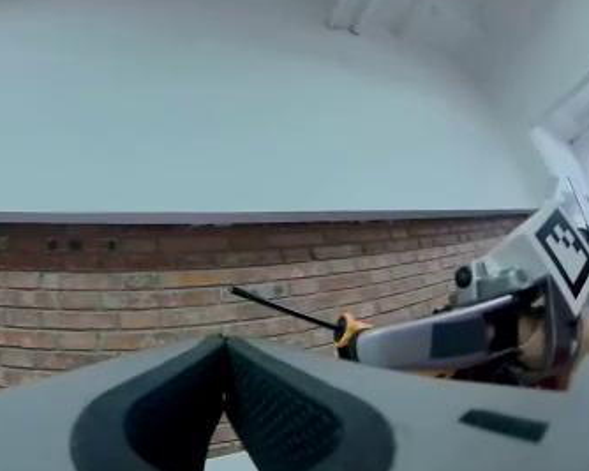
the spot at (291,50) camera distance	1241 mm
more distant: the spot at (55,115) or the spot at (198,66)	the spot at (198,66)
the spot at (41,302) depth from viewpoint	548 mm
